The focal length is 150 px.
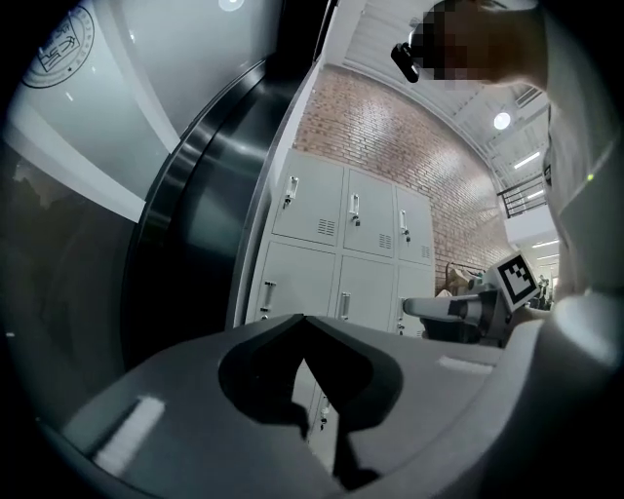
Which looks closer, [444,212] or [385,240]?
[385,240]

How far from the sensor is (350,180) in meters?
0.65

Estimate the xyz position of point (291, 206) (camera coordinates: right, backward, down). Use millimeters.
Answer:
(-89, -560, -146)

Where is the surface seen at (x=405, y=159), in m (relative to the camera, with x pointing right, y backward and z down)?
(0.941, -1.253, -0.870)

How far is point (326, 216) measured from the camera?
581 millimetres

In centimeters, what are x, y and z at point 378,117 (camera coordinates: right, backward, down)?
(77.6, -135.1, -151.0)

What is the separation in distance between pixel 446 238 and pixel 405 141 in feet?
3.79

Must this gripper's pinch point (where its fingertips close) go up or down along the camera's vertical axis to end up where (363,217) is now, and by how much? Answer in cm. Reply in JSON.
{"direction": "up", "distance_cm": 16.5}

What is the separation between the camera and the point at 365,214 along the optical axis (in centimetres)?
62.1

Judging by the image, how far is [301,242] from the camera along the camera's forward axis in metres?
0.54

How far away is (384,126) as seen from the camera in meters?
1.33

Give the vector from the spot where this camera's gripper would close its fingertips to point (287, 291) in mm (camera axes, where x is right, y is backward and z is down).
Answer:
(-99, -374, 112)

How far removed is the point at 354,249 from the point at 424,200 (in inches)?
23.18

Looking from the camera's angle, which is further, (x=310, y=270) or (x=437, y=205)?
(x=437, y=205)

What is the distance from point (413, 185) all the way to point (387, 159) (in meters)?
0.35

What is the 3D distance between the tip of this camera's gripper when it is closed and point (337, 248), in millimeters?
458

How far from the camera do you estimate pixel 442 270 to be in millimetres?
1070

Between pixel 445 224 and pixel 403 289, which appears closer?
pixel 403 289

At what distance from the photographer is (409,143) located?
4.362ft

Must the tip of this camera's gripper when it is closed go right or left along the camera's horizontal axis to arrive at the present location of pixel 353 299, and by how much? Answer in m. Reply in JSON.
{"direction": "right", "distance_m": 0.141}

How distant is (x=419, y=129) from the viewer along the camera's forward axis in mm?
1467

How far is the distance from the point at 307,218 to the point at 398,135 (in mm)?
1691

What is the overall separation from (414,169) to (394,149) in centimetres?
29.2

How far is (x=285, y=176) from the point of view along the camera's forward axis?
1.921ft

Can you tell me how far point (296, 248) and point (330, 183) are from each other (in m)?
0.33
